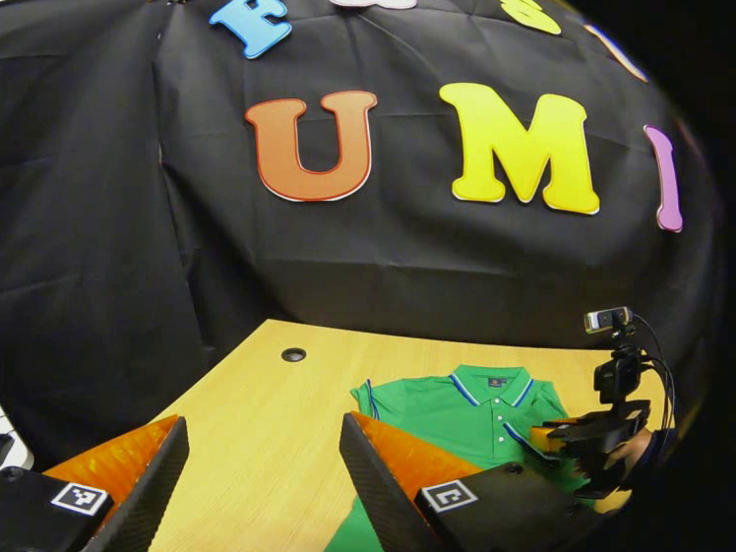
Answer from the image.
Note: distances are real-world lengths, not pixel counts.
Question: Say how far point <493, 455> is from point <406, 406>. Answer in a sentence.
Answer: A straight line from point <493, 455> to point <406, 406> would be 18.1 cm long.

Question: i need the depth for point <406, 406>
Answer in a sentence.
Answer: The distance from the camera to point <406, 406> comes out to 48.5 cm.

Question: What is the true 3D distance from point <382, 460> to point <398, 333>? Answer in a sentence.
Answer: In the real scene, point <382, 460> and point <398, 333> are separated by 62.2 cm, point to point.

